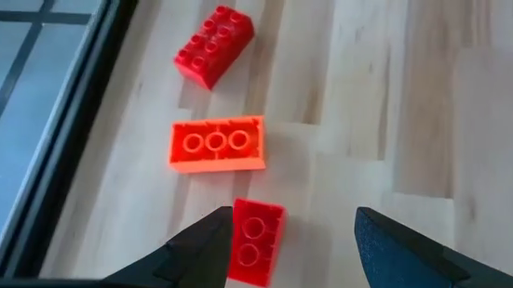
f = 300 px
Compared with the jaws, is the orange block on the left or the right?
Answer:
Left
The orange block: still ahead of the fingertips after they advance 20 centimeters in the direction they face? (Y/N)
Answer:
N
